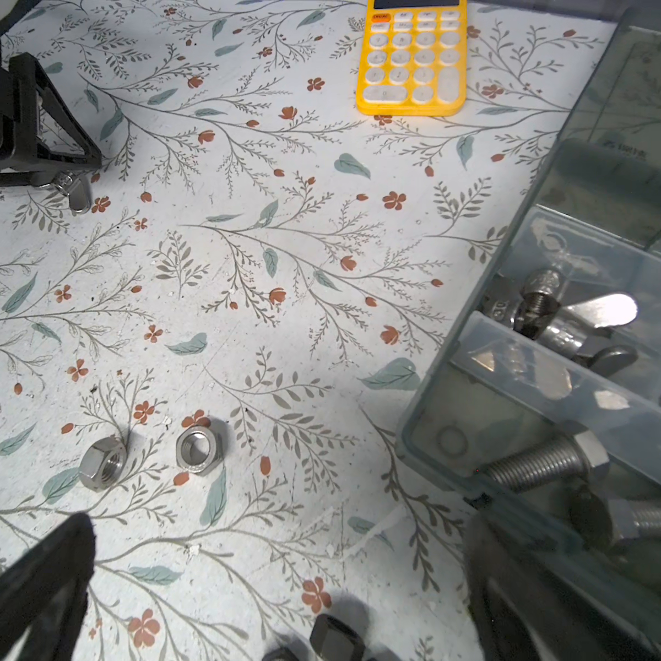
Suppose the photo is turned upside down. Does the silver nut near (102, 464) end up nearer the top than the yellow calculator?
yes
Suppose you list the objects from nearest to farthest relative to the camera. Is the yellow calculator listed earlier than the silver nut near (102, 464)?
no
Would moving the yellow calculator a bit to the left, as the camera sees it, bring it sideways closer to the silver nut near (102, 464)?
yes
Which word wrongly describes where the silver nut near (102, 464) is relative to the yellow calculator, right or left?
right
A scan reads the image's pixels row by row starting from the bottom. Which does it reach first, the yellow calculator or the silver nut near (102, 464)?
the silver nut
